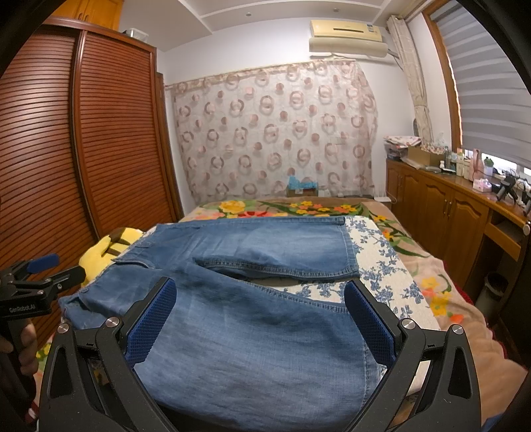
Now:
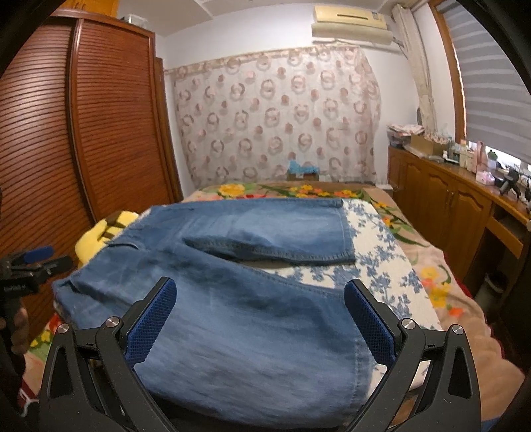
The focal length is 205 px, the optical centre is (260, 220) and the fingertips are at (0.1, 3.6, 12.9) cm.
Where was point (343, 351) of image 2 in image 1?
[352, 359]
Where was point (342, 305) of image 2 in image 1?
[350, 318]
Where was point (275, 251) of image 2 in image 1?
[284, 269]
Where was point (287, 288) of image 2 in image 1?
[297, 305]
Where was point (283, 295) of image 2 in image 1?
[294, 311]
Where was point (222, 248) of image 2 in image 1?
[233, 267]
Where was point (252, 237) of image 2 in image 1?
[260, 256]
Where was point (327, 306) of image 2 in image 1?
[335, 319]
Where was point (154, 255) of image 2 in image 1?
[166, 274]
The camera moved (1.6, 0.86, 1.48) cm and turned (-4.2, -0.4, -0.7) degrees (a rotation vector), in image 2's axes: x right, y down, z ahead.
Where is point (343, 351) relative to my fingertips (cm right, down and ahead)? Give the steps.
Match in image 1: (352, 359)
Lens distortion: too large to triangulate
Depth by eye ≈ 16.5 cm
Right of the camera ≈ 8.5 cm
Down from the camera ≈ 13.4 cm
From the fingertips = (right, down, depth) − fingertips = (8.5, 13.4, 16.5) − (0.1, 3.6, 12.9) = (8.4, 9.8, 3.6) cm
Is that point where the fingertips would close? no
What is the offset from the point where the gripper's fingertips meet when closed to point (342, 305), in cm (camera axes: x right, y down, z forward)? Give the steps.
Match in image 1: (350, 318)
Lens distortion: too large to triangulate
Depth by eye ≈ 21.1 cm
Right of the camera ≈ 9.7 cm
Down from the camera ≈ 10.1 cm
From the fingertips = (right, down, depth) − fingertips = (9.7, 10.1, 21.1) − (0.1, 3.6, 12.9) = (9.6, 6.5, 8.2) cm
Is that point where the fingertips would close? no
